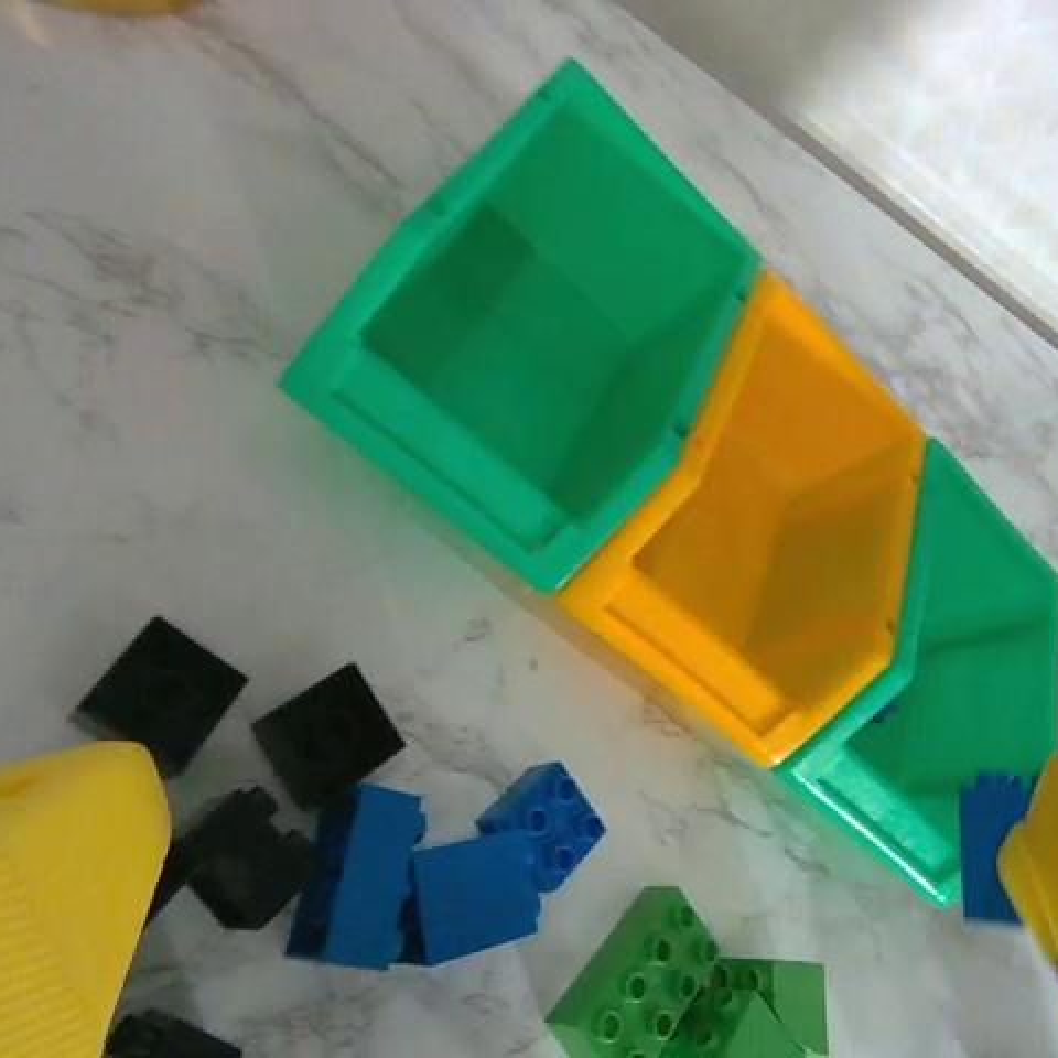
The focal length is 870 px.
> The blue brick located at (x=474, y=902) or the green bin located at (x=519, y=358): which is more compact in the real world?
The blue brick.
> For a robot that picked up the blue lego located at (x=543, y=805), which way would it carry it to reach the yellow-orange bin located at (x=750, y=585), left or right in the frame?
Right.
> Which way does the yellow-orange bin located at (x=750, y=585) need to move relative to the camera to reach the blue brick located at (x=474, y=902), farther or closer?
Closer.
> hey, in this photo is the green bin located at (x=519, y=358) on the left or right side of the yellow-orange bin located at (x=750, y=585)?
Left.
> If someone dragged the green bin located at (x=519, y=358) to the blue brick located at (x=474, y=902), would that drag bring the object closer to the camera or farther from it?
Closer.
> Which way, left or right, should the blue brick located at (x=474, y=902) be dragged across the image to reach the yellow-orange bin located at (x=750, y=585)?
Right.
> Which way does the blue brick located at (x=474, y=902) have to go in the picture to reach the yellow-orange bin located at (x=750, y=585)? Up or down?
Up.
